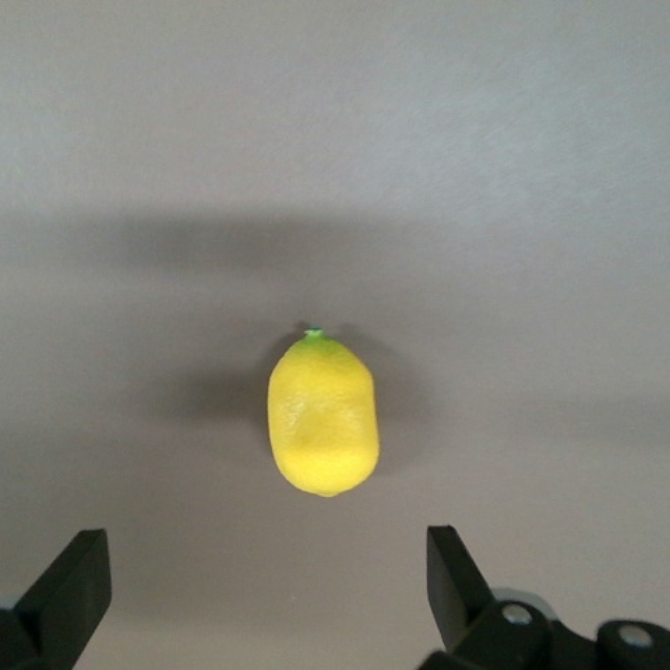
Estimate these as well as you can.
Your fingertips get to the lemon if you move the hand 20 millimeters right, 16 millimeters up and 107 millimeters forward.
